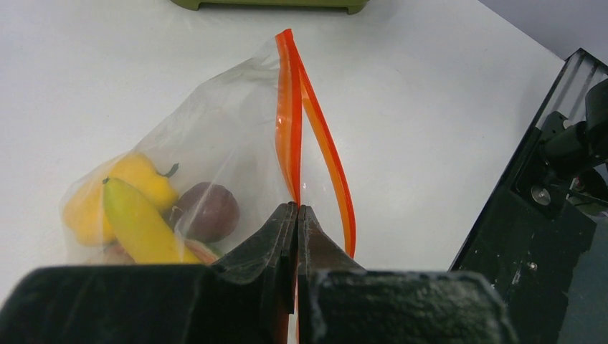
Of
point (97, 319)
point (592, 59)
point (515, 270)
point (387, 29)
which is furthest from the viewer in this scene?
point (592, 59)

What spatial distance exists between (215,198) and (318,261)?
0.240 metres

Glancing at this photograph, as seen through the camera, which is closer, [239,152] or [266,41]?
[239,152]

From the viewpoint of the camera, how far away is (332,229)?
353mm

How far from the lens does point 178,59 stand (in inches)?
16.01

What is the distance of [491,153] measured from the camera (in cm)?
44.9

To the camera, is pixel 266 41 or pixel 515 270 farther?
pixel 266 41

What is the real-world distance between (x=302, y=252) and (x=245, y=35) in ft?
1.416

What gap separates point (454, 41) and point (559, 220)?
1.091 ft

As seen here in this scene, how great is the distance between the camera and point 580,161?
0.417 metres

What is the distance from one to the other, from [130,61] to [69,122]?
0.347 ft

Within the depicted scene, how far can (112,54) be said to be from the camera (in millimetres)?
390

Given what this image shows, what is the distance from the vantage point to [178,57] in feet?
1.339

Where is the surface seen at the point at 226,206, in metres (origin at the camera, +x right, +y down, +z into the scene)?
(-0.079, 0.030, 0.302)

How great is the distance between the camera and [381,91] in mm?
456

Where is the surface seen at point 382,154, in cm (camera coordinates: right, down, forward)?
(9.8, -2.8, 41.0)

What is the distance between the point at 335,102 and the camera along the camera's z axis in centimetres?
42.9
